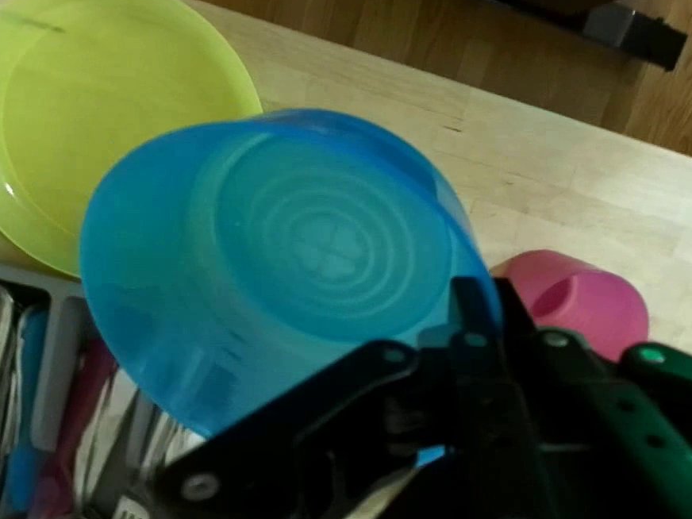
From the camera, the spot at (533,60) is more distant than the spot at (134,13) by 81 cm.
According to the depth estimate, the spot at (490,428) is 9 cm from the camera.
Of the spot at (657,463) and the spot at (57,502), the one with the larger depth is the spot at (57,502).
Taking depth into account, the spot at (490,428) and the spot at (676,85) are 134 cm apart.
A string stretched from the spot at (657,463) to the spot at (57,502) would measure 45 cm.
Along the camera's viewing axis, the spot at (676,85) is 118 cm out.
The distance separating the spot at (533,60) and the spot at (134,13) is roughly 99 cm.
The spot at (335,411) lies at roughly 10 cm from the camera.
